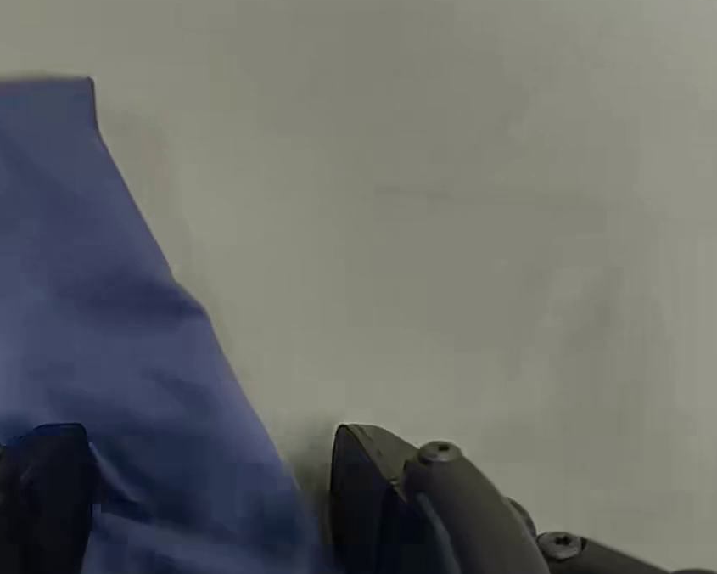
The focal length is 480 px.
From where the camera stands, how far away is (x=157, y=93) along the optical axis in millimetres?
166

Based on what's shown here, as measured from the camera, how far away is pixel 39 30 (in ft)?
0.517

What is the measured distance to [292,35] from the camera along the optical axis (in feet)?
0.634

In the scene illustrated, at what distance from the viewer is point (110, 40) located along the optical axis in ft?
0.546

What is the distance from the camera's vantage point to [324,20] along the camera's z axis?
0.201 metres

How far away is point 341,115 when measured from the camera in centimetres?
18.8

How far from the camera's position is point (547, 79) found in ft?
0.765

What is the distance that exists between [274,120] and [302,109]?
0.044 ft

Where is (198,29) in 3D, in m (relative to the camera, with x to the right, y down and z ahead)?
(-0.065, -0.112, 0.180)

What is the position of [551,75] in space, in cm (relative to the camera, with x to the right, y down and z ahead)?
(11.0, -10.5, 23.6)

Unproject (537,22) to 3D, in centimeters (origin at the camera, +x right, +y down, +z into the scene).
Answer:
(11.4, -14.5, 24.7)

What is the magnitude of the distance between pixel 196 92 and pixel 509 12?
0.186 metres

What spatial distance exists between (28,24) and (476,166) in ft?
0.690

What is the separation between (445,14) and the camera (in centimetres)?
22.5

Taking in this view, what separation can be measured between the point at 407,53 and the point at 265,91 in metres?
0.074

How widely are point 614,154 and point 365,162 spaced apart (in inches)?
5.72

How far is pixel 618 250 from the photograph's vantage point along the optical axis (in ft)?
0.703
